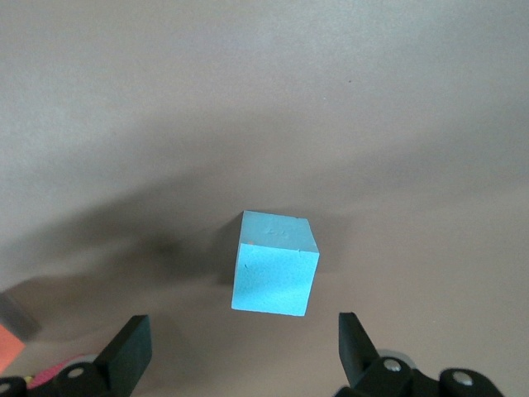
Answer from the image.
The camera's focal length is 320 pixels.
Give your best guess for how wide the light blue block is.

0.059 metres.

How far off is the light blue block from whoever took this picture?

0.236 metres.

